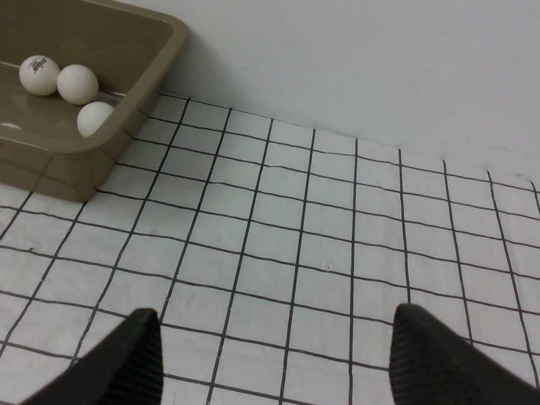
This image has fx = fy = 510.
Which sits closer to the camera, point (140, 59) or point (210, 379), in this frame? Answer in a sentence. For point (140, 59) versus point (210, 379), closer to the camera is point (210, 379).
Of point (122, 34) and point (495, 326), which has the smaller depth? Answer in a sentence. For point (122, 34) versus point (495, 326), closer to the camera is point (495, 326).
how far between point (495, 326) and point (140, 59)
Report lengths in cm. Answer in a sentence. The straight-line distance between point (495, 326) and point (140, 59) is 42.1 cm.
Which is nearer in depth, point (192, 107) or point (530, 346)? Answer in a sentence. When point (192, 107) and point (530, 346) are compared by distance to the camera, the closer is point (530, 346).
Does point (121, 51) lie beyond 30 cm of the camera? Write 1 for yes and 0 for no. 1
